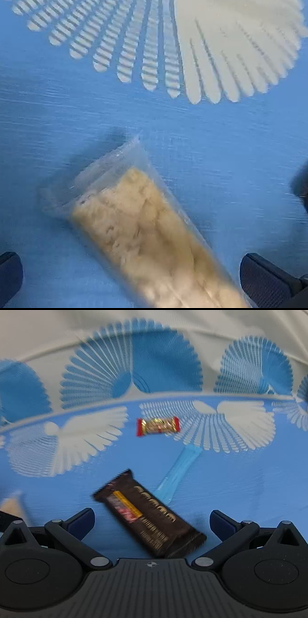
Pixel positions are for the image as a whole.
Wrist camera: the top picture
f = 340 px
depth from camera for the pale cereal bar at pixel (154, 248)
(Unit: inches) 5.6in
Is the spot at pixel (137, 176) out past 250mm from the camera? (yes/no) No
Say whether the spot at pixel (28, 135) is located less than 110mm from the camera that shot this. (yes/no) No
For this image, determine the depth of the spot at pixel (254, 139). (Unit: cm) 20.6cm
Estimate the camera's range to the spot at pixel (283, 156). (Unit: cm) 21.1cm
